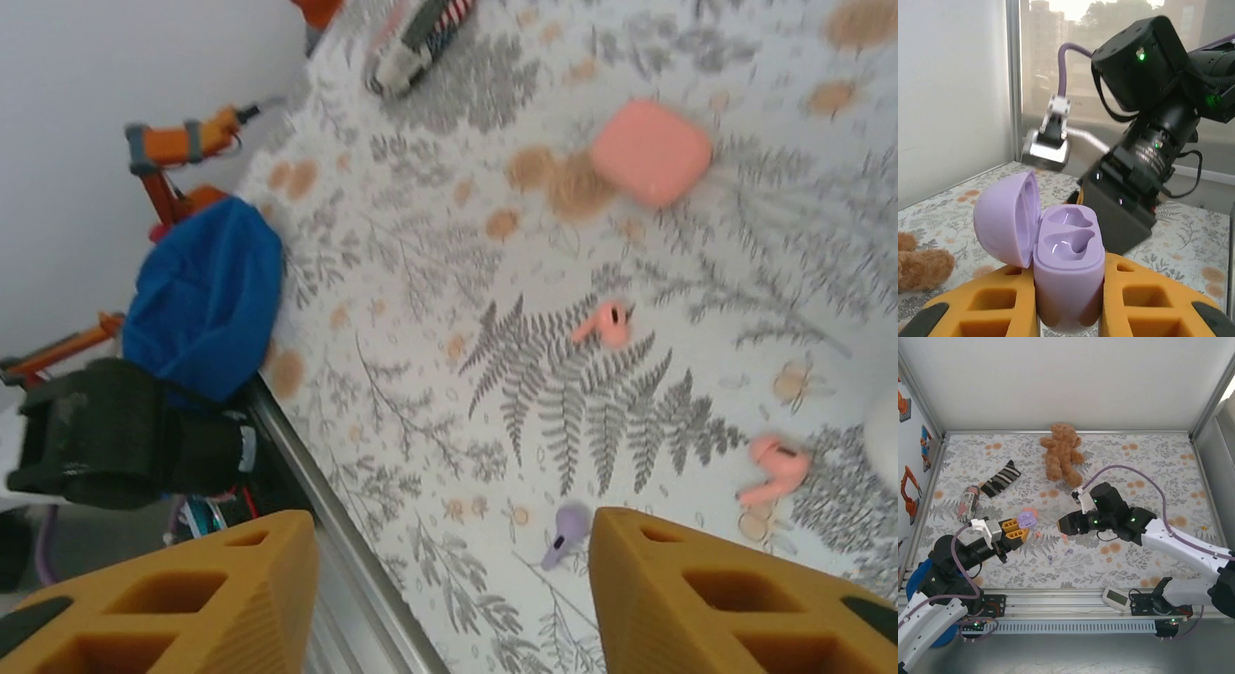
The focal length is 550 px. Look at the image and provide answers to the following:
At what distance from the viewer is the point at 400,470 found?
34.6 centimetres

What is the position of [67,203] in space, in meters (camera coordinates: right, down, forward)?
(-0.389, -0.135, 0.555)

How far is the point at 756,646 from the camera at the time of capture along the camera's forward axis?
2.30 inches

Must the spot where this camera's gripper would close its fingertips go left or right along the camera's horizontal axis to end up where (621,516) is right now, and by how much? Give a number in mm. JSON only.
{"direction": "right", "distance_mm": 26}

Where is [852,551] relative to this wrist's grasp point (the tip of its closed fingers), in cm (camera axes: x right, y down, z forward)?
(15.0, 4.7, 11.2)

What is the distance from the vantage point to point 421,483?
13.12 inches

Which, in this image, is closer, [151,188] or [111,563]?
[111,563]

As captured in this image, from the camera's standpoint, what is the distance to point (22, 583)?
64.1 centimetres

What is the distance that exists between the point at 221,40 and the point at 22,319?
0.363 meters

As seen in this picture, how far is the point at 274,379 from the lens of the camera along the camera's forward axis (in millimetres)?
448

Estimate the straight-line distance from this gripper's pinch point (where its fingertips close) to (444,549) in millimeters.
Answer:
235

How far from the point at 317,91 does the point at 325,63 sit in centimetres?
3.0

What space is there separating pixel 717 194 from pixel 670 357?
84 millimetres

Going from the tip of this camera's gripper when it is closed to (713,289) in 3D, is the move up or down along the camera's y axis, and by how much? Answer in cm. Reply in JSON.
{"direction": "up", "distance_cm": 5.6}

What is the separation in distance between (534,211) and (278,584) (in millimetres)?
291

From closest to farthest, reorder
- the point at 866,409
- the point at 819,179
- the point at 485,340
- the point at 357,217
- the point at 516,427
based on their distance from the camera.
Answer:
the point at 866,409
the point at 819,179
the point at 516,427
the point at 485,340
the point at 357,217

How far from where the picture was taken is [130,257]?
62.0 cm

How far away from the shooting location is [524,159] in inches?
13.73

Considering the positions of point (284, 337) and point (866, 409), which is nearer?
point (866, 409)

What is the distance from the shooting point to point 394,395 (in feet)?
1.199

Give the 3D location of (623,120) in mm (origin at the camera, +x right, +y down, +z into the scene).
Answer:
(91, -113, 289)

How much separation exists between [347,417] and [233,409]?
0.125 m

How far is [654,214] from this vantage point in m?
0.287

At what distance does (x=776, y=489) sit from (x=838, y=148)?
152 mm

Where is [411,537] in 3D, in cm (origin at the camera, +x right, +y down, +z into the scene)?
(-2.3, 11.9, 32.8)

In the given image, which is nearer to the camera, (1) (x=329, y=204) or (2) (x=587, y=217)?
(2) (x=587, y=217)

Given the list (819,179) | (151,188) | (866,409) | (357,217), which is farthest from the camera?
(151,188)
